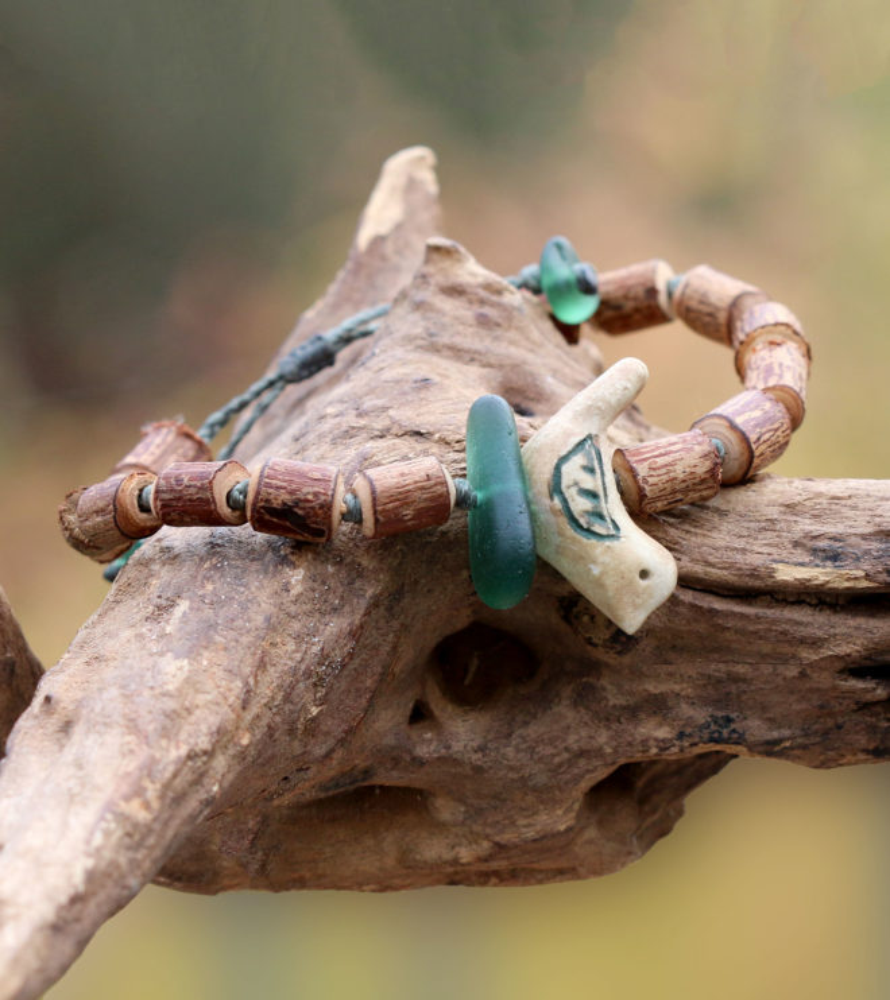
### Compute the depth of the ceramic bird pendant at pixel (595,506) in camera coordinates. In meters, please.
Its depth is about 0.183 meters.

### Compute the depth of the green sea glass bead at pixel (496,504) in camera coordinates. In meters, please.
Its depth is about 0.181 meters.

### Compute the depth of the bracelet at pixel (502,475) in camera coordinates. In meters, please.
Its depth is about 0.182 meters.

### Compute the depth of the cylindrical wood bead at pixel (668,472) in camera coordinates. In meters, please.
Its depth is about 0.188 meters.

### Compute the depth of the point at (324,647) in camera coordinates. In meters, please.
Its depth is about 0.182 meters.

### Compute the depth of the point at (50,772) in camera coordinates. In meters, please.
Its depth is about 0.166 meters.

